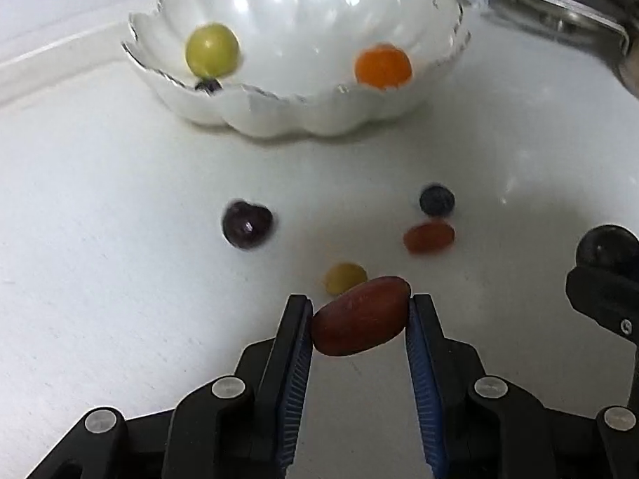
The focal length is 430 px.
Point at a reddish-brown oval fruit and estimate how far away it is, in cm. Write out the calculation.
Pixel: (362, 315)
Opposite edges: (350, 287), (374, 347)
Size in the image = sqrt((374 - 350)^2 + (347 - 287)^2) = 65 px
Real size: about 1.8 cm
Depth = focal length * real size / size in the image = 430 * 1.8 / 65 = 11.9 cm
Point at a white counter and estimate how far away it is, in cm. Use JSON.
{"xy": [48, 318], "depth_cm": 19.4}
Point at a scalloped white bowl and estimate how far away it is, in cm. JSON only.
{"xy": [297, 114], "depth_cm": 25.6}
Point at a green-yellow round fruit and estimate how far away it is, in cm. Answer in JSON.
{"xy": [211, 48], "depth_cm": 33.2}
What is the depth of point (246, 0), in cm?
41.2
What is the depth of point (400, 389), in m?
0.190
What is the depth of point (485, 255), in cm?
25.0
